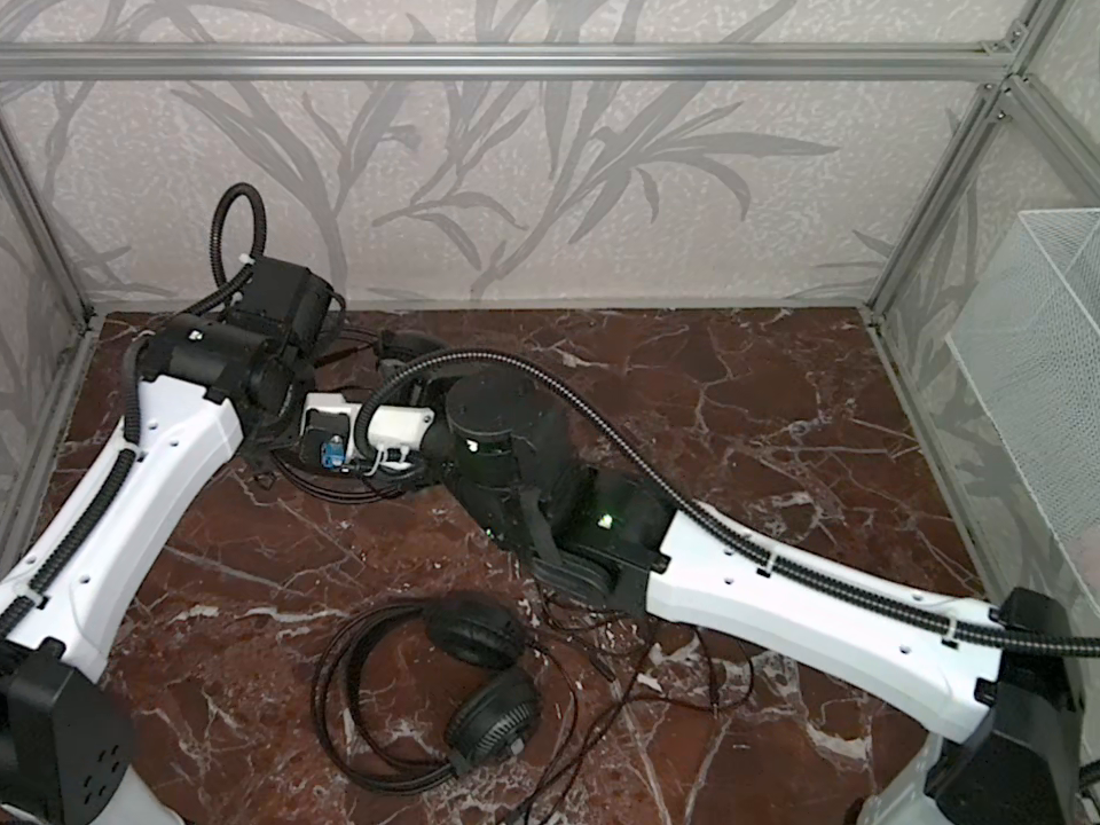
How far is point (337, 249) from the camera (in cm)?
120.9
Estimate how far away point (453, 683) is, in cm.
88.7
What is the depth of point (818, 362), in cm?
117.9
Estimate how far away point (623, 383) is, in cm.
115.5
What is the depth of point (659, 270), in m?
1.239
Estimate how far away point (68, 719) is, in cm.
41.8
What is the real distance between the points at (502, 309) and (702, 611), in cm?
78.7
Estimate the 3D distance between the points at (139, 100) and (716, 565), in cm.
87.0
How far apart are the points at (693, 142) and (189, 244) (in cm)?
69.8
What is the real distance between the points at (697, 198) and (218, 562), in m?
0.778
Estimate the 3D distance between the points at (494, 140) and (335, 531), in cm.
52.6
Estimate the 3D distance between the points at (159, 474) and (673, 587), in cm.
31.0
